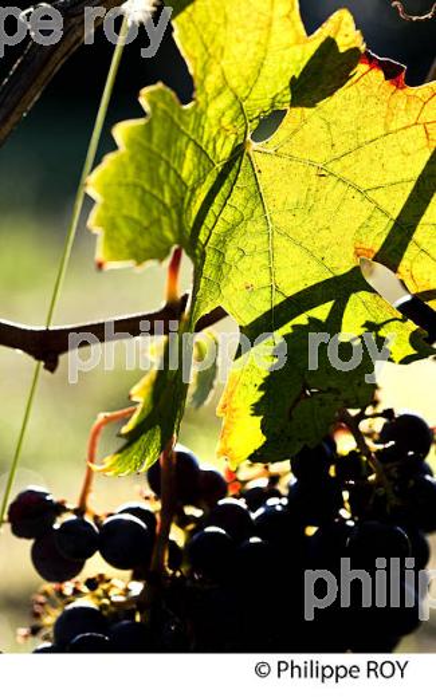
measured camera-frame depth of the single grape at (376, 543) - 404mm
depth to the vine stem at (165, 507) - 428mm
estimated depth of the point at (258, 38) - 375mm
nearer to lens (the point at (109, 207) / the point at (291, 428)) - the point at (109, 207)
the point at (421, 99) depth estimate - 393mm
